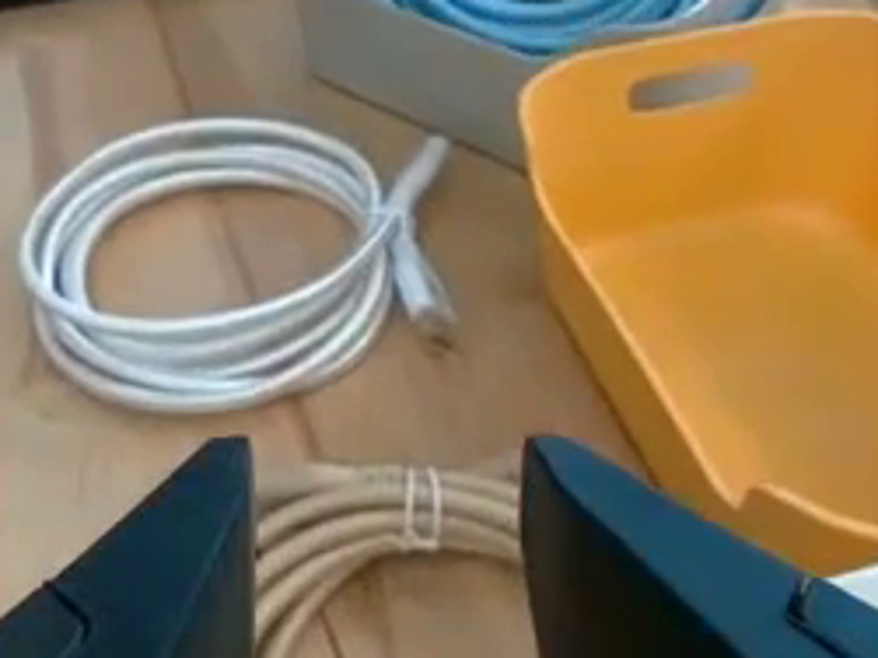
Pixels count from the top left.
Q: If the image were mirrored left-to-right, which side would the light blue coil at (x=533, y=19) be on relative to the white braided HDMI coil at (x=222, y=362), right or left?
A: left
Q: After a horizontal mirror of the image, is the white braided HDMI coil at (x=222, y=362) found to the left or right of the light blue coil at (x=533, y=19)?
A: right
